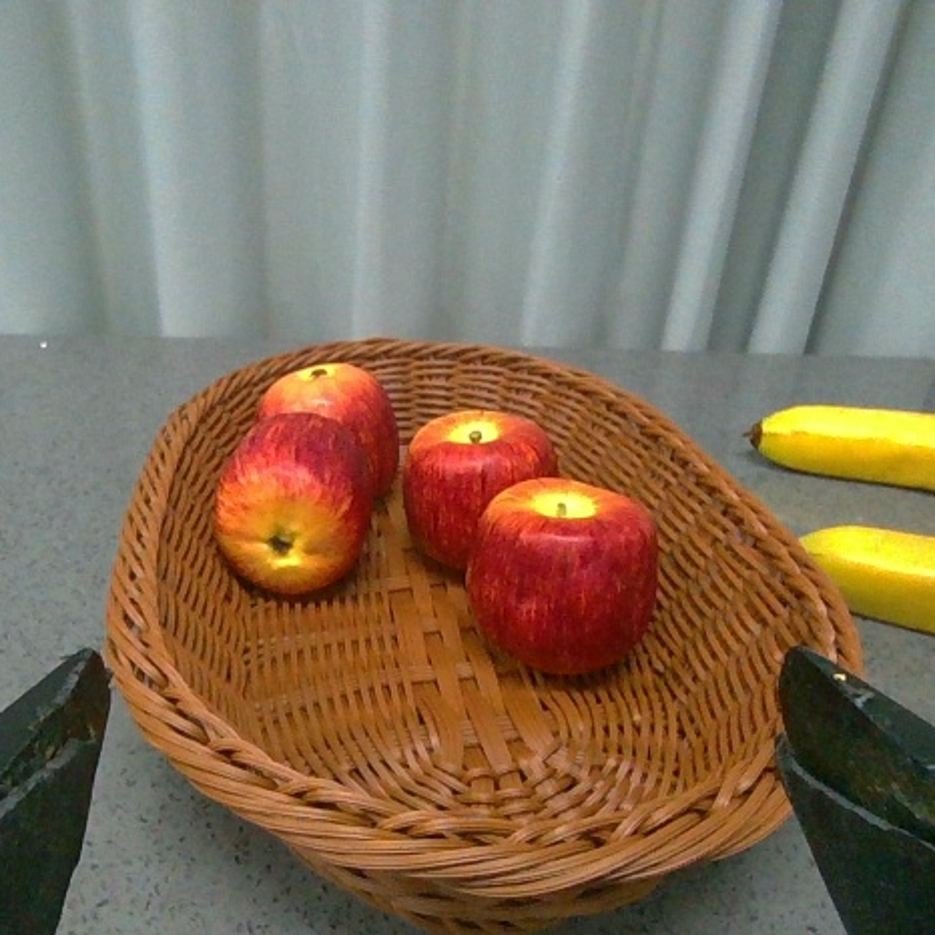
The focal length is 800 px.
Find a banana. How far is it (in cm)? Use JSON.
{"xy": [909, 450], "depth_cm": 45.1}
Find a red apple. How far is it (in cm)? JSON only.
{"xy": [293, 490], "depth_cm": 31.1}
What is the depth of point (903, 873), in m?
0.078
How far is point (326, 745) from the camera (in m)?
0.271
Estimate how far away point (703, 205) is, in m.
0.623
